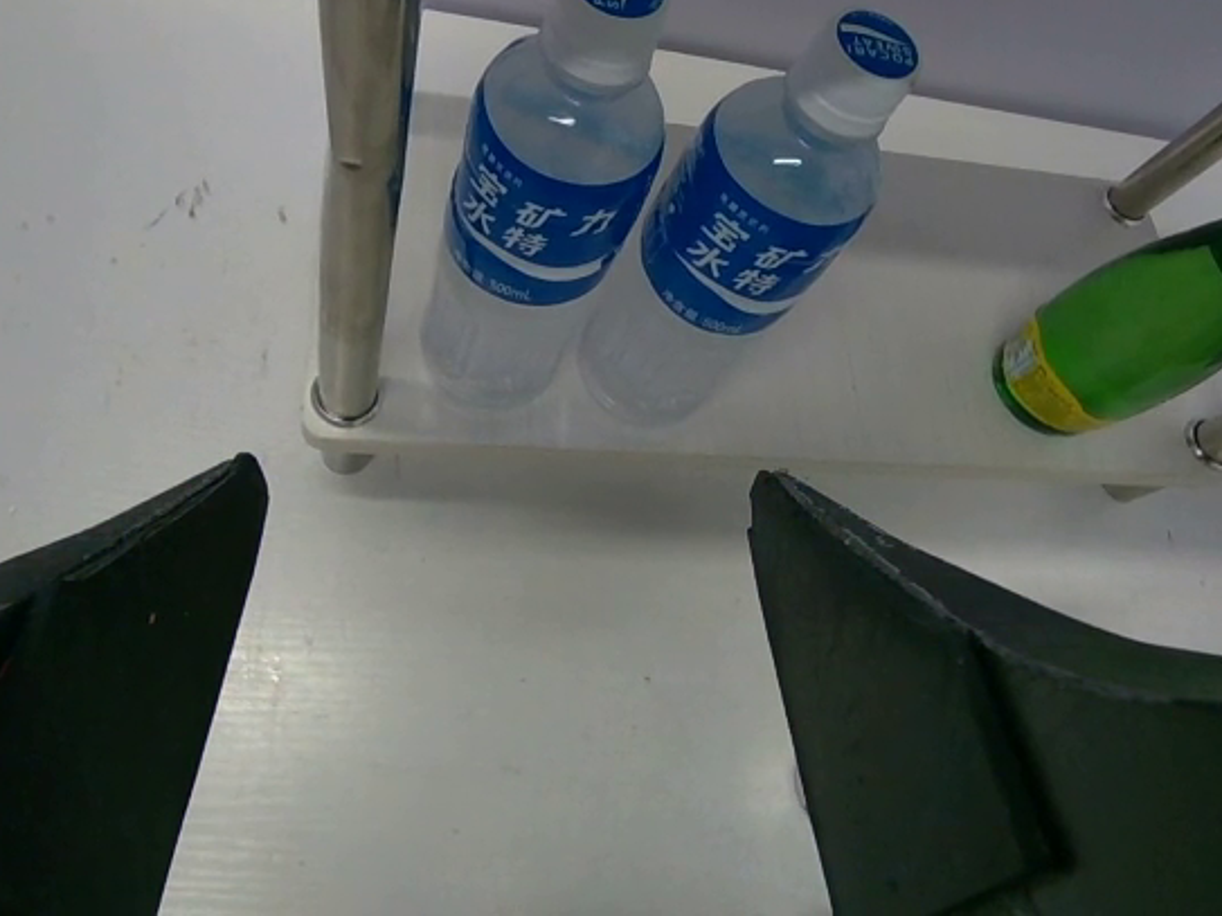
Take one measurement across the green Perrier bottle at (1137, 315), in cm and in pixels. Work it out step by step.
Actual size ≈ 6.4 cm
Endpoints: (1112, 265), (1176, 393)
Apparent size = √((1176 - 1112)² + (393 - 265)²) = 143 px
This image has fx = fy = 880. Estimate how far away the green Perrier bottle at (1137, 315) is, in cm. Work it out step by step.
Distance from the camera = focal length · actual size / apparent size = 880 · 6.4 / 143 = 39.4 cm
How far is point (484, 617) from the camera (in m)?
0.421
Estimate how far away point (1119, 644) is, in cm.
7.9
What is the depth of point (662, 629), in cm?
43.6
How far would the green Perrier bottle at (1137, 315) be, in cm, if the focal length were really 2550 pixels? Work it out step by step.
Distance from the camera = focal length · actual size / apparent size = 2550 · 6.4 / 143 = 114.1 cm
